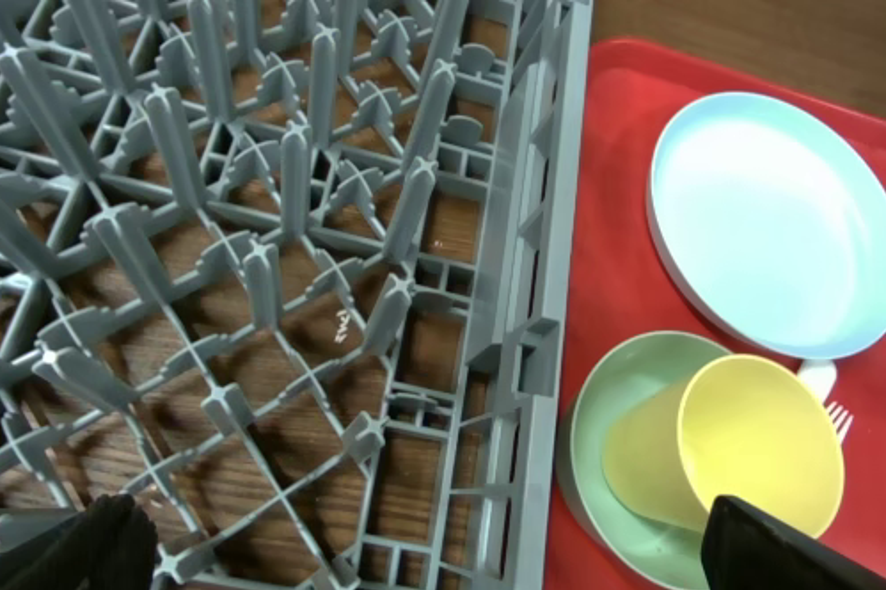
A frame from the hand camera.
With respect to the cup, is the grey rack at column 43, row 105 on the right or the left as seen in the photo?
left
left or right: which way does the grey rack at column 43, row 105 go to reach the plate at column 773, row 219?
right
On the screen, to get to the plate at column 773, row 219, which vertical direction does the green bowl at column 663, row 356 need to take?
up
If someone slid the green bowl at column 663, row 356 over to the grey rack at column 43, row 105, would it travel up or down in the frame?
up
Determine whether the green bowl at column 663, row 356 must move left or right to become horizontally centred in the image.
left
If the camera-carrying gripper advances 21 cm, do the fingertips travel past the point even with the plate at column 773, row 219? Yes or no?
No
